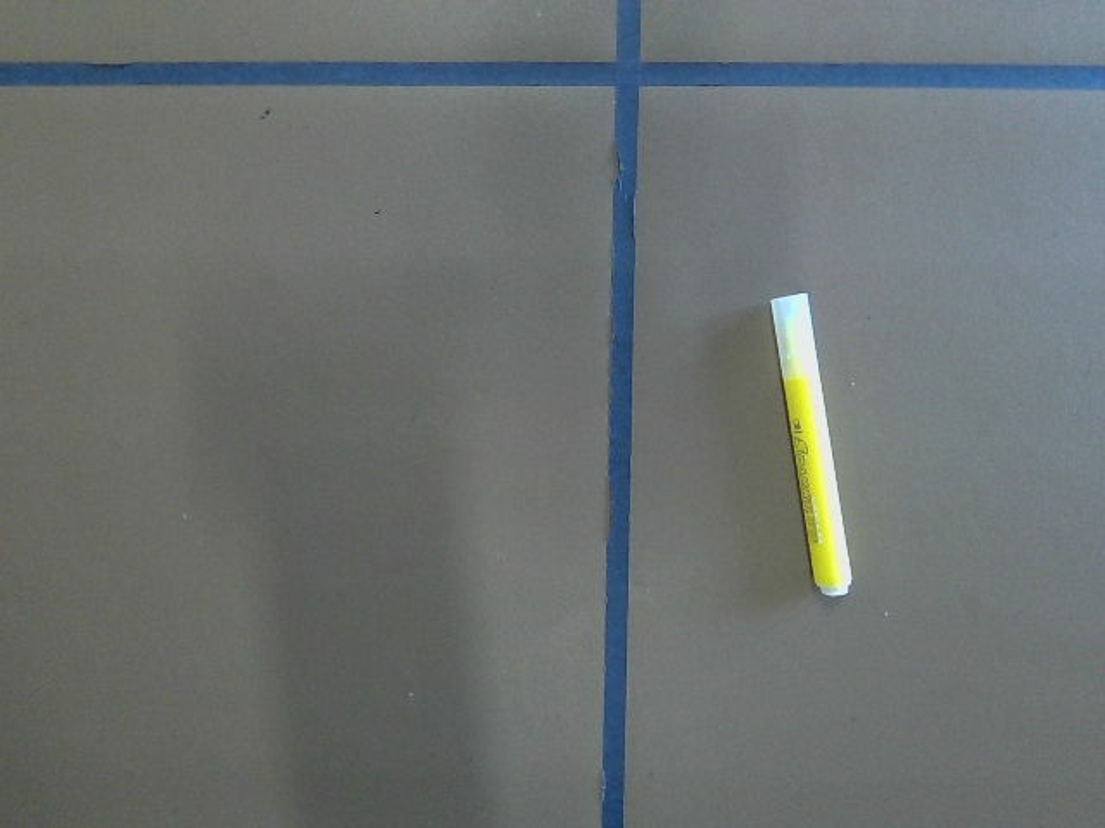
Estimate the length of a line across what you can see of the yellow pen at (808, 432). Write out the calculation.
Real span ≈ 13.3 cm
Edges: (788, 297), (834, 595)
Span in pixels = √((834 - 788)² + (595 - 297)²) = 302 px
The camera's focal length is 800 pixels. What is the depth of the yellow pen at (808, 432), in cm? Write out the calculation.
Distance from the camera = focal length · real span / span in pixels = 800 · 13.3 / 302 = 35.2 cm
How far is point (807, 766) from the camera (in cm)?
36.4
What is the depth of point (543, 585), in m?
0.362
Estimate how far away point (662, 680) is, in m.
0.363
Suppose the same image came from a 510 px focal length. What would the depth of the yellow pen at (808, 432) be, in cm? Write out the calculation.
Distance from the camera = focal length · real span / span in pixels = 510 · 13.3 / 302 = 22.5 cm
